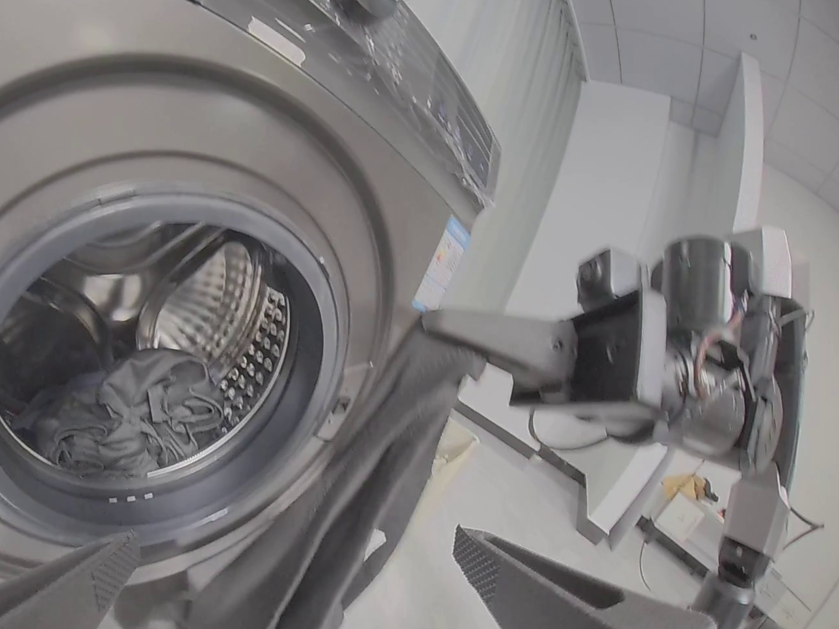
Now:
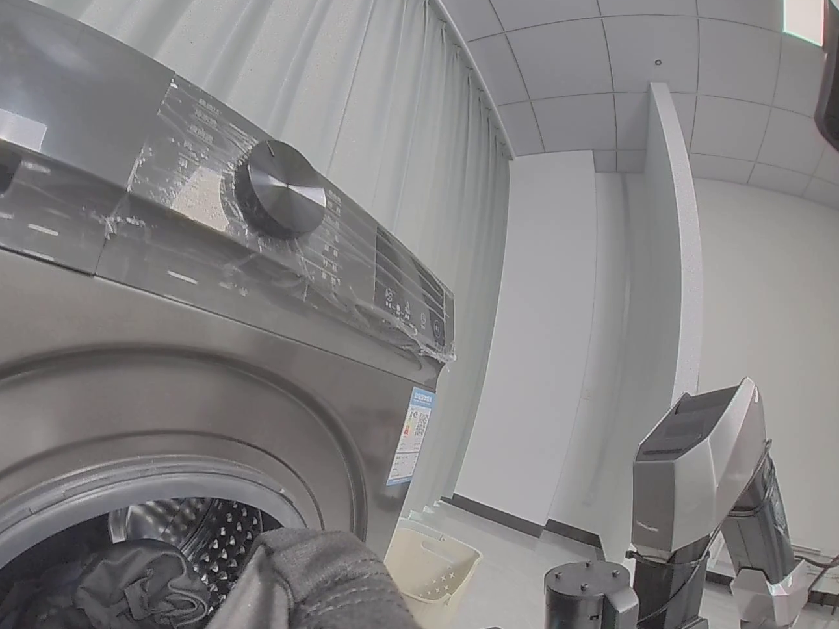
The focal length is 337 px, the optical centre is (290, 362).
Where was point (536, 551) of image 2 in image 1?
[524, 473]
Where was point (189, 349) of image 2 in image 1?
[266, 87]
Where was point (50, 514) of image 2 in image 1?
[116, 209]
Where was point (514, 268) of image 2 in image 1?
[565, 190]
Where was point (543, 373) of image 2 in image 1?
[570, 302]
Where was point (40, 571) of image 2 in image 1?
[67, 378]
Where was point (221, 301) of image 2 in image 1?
[299, 55]
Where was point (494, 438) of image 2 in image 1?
hidden
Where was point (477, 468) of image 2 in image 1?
[486, 379]
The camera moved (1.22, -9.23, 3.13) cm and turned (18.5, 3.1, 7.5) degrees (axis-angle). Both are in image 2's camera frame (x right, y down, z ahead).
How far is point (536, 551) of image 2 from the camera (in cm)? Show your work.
Same point in image 1: (524, 473)
Lens distortion: too large to triangulate
Depth by eye ≈ 156.8 cm
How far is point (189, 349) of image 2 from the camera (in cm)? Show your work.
Same point in image 1: (266, 87)
Lens distortion: too large to triangulate
Depth by eye ≈ 17.8 cm
